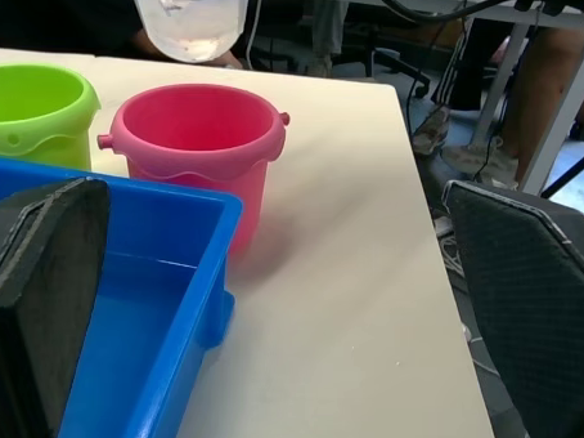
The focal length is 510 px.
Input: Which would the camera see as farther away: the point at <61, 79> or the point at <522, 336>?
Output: The point at <61, 79>
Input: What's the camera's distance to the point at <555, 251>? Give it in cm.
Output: 7.1 cm
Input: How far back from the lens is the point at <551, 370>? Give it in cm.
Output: 7.2 cm
